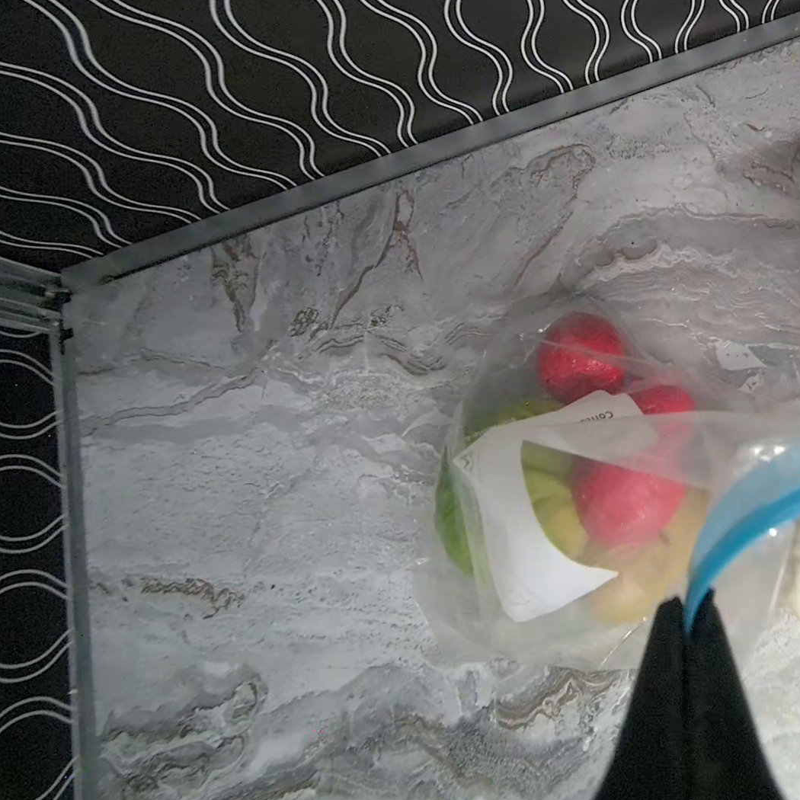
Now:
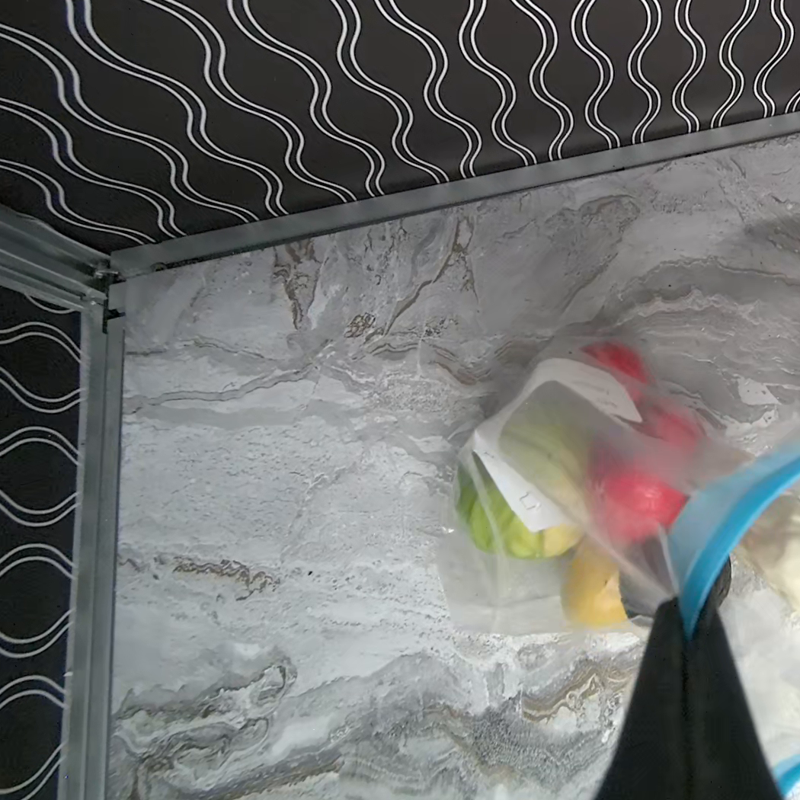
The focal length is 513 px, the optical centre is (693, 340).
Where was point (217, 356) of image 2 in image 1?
[164, 369]
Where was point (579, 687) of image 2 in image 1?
[556, 693]
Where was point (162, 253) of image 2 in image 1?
[110, 265]
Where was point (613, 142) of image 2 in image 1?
[564, 85]
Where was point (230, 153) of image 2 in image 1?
[142, 149]
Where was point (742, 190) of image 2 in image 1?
[711, 121]
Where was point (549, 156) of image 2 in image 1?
[495, 110]
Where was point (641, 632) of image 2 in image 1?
[626, 634]
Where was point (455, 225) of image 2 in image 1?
[394, 201]
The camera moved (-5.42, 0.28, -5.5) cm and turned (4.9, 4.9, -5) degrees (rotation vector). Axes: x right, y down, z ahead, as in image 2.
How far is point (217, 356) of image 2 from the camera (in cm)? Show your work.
In image 1: (164, 369)
Lens distortion: small
Corrected for the turn = (164, 369) rotated by (-4.9, -4.9, 5) degrees = (59, 365)
Parallax in x = 59 - 217 = -158 px
Pixels from centre = 59 - 693 = -634 px
Depth = (focal length · move right - pixels from centre · move ahead) / parallax = (513 · (-5.42) - (-634) · (-5.5)) / (-158) = (-2780.46 - 3487) / (-158) = -6267.46 / (-158) = 39.7 cm
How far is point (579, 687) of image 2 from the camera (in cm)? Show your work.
In image 1: (556, 693)
Lens distortion: small, but non-square pixels can throw off triangulation
Depth by eye ≈ 34.9 cm
